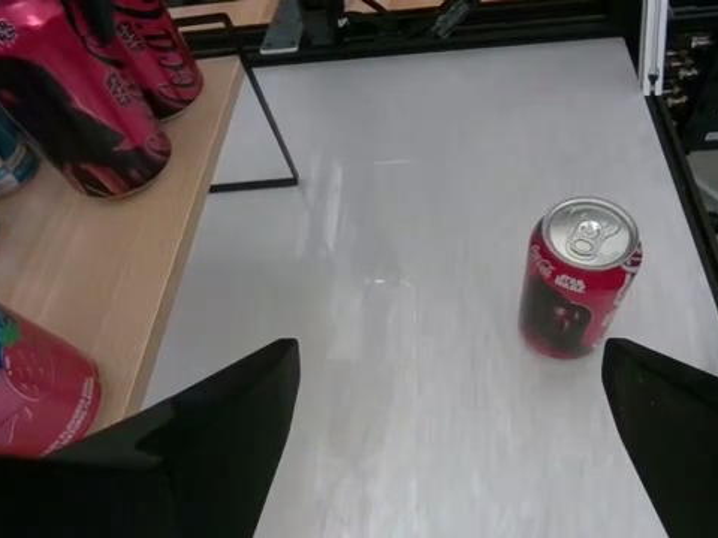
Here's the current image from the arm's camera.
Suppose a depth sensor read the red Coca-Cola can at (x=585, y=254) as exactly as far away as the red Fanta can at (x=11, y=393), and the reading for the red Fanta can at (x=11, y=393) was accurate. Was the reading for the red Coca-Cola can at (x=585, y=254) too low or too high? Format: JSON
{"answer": "too low"}

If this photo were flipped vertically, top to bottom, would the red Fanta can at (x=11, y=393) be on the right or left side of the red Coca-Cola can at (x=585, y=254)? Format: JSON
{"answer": "left"}

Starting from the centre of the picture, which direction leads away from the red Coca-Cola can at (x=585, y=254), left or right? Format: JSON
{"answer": "left"}

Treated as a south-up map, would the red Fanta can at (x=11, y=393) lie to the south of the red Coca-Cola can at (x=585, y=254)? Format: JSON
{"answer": "no"}

